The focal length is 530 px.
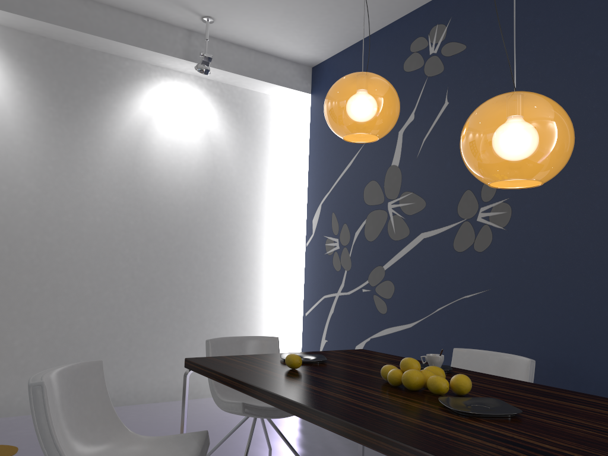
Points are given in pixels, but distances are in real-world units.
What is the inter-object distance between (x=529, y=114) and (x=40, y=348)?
423 centimetres

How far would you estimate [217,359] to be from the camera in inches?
101

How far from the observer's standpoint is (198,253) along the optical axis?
5.21m

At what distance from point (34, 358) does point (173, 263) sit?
1.41 meters

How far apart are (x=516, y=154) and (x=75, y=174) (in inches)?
158

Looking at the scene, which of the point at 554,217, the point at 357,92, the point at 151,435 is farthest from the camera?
the point at 151,435

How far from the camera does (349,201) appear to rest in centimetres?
500

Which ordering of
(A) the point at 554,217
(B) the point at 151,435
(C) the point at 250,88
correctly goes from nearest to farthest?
(A) the point at 554,217 → (B) the point at 151,435 → (C) the point at 250,88

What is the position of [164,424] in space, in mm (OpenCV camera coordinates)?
(-1116, 1566, 4202)

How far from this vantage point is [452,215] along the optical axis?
394 centimetres

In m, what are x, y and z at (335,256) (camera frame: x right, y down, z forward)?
(0.31, 0.27, 5.10)

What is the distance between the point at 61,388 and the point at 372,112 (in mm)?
1701

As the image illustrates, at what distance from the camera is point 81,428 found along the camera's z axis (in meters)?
2.08

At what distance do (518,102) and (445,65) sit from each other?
267 cm

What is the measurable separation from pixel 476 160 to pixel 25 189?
395 cm

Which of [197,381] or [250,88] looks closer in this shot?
[197,381]

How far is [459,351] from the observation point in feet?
10.6

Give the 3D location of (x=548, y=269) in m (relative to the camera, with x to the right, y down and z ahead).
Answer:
(1.51, 0.26, 3.26)

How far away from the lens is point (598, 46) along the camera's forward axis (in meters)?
3.12

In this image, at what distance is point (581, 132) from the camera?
316 cm

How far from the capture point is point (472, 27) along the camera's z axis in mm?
3924

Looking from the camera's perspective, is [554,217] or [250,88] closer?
[554,217]

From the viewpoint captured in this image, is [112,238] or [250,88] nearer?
[112,238]
